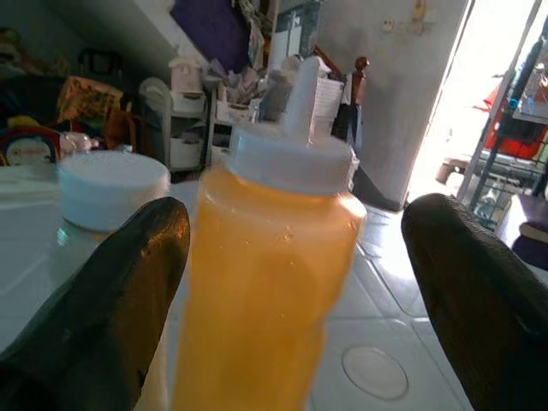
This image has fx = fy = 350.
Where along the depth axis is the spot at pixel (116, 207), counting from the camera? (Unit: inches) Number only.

4.5

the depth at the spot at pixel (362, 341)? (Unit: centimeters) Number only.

27.8

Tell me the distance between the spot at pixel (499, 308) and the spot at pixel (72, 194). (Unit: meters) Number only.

0.121

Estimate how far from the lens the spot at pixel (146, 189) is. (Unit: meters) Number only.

0.114

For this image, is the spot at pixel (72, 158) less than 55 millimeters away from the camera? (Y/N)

N

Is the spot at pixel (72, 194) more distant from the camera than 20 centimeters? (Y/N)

N

